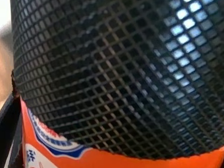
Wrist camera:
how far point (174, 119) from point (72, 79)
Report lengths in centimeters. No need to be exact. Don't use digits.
Two centimetres.
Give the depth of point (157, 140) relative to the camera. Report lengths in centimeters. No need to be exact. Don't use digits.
Seven centimetres.
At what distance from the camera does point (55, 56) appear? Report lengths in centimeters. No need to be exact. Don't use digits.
Six centimetres.
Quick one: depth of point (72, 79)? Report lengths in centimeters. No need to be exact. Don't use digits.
Six centimetres.
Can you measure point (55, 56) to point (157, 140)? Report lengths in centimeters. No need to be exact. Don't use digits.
Three centimetres.
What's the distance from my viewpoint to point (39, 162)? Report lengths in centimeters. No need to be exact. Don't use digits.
Eight centimetres.
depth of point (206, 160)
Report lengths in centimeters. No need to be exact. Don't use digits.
Eight centimetres.
